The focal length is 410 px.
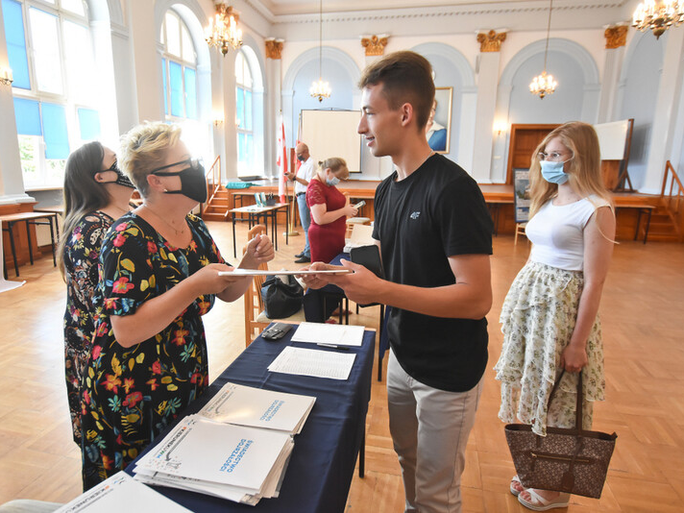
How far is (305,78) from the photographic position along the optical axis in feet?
42.4

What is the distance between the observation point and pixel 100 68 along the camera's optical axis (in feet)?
24.4

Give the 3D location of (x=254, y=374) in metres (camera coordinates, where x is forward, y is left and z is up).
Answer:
(1.37, 0.30, -0.40)

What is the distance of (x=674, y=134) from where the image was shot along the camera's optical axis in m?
9.14

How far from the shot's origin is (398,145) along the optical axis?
1.20m

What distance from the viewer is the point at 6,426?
2.28m

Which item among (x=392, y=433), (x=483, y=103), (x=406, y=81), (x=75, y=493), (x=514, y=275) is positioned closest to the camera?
(x=406, y=81)

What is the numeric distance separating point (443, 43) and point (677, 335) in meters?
10.5

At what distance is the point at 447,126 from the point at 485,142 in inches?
48.0

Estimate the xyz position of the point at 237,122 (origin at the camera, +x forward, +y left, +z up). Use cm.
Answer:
(1210, 313, 402)

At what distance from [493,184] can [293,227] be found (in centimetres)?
617

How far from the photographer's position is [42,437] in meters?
2.20

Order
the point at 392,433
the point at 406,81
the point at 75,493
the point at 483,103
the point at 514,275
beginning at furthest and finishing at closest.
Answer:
the point at 483,103
the point at 514,275
the point at 75,493
the point at 392,433
the point at 406,81

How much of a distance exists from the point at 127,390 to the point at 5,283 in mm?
5174

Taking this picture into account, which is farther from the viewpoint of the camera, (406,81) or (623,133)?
(623,133)

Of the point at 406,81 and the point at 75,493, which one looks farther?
the point at 75,493

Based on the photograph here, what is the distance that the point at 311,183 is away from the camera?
3.51 metres

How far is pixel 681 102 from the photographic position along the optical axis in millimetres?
8930

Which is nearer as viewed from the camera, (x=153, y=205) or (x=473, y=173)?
(x=153, y=205)

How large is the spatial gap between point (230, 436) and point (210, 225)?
944 cm

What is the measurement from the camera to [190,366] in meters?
1.22

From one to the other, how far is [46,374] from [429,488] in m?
2.88

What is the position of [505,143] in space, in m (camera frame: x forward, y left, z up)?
(12.05, -4.77, 3.30)
